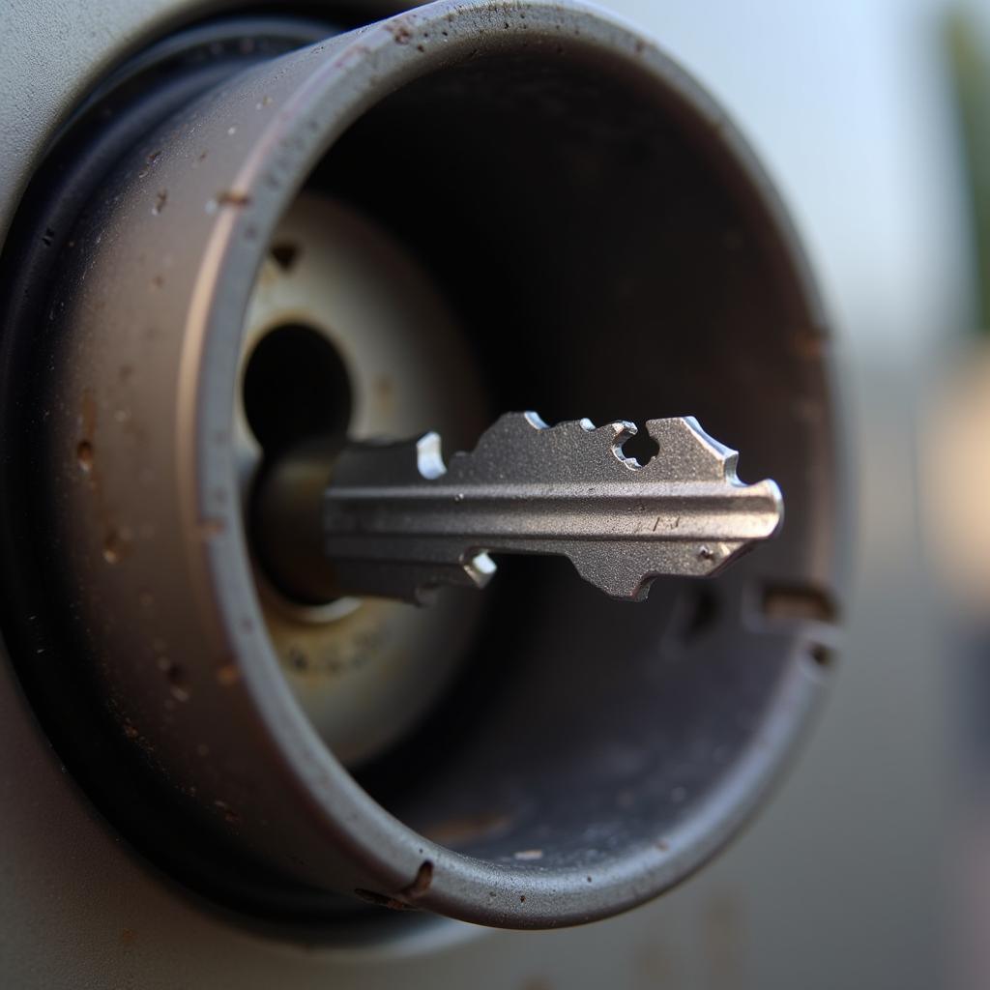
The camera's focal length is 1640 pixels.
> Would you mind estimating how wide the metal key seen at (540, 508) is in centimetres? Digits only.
0.8
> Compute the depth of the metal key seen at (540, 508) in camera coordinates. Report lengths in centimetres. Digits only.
8.9
